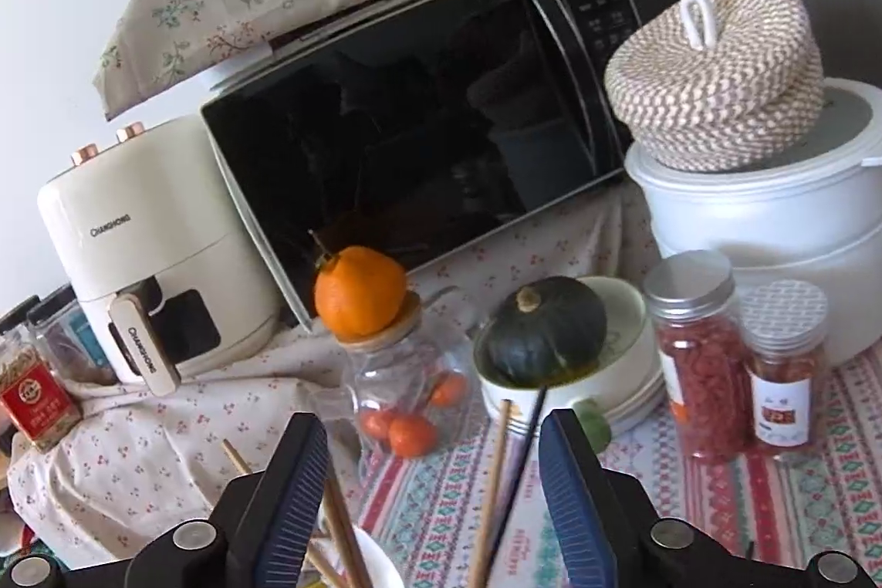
<question>In this image, is the green squash at pixel 545,337 narrower than 9in?
1) Yes
2) No</question>
<answer>1</answer>
<question>How far back from the lens is the green squash at pixel 545,337?
1) 6.1in
2) 27.8in
3) 10.2in
4) 16.8in</question>
<answer>4</answer>
<question>Give an estimate of the distance between the microwave at pixel 413,125 and the white pot at pixel 824,215.
1) 3.9in
2) 28.8in
3) 14.7in
4) 7.5in</question>
<answer>3</answer>
<question>Nearer to camera: the microwave, or the white pot at pixel 824,215?
1) the white pot
2) the microwave</question>
<answer>1</answer>
